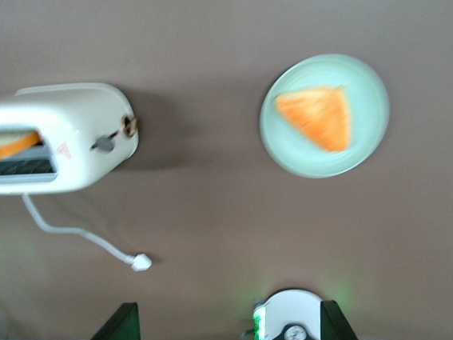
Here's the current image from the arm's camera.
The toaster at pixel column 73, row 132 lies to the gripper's left.
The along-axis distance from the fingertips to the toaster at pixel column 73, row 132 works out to 10.4 in.
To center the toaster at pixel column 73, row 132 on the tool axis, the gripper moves 9.0 in to the left and 3.9 in up.
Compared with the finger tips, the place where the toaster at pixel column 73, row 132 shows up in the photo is higher.
